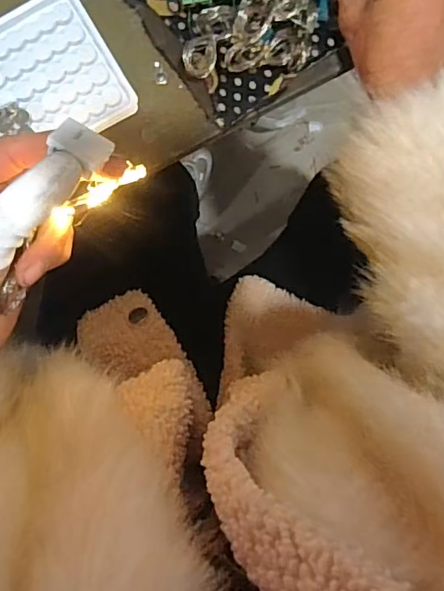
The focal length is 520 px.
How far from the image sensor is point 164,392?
11.64 inches

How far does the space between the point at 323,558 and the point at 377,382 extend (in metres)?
0.123

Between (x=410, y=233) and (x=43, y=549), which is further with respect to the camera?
(x=410, y=233)

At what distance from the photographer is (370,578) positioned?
0.173m

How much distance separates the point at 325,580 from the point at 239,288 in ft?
1.018

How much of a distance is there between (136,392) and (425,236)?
185 mm

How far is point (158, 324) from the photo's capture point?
428 millimetres

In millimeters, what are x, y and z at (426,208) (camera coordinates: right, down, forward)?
(113, -52, 308)

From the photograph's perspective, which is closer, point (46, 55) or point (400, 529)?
point (400, 529)

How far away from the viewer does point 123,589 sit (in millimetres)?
189

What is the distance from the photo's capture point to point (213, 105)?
0.329 metres

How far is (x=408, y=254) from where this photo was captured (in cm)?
32.2

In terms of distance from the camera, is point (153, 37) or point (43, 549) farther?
point (153, 37)

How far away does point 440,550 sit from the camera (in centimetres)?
20.4

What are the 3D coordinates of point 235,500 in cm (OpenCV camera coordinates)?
(0.3, 7.4, 20.9)

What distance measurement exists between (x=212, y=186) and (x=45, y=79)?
701 millimetres

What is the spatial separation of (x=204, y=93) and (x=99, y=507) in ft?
0.813

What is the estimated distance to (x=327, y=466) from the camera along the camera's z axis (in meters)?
0.251

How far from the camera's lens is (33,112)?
304 millimetres

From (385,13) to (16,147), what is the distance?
0.712ft

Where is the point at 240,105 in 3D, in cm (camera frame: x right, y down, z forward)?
(1.1, -12.4, 33.0)
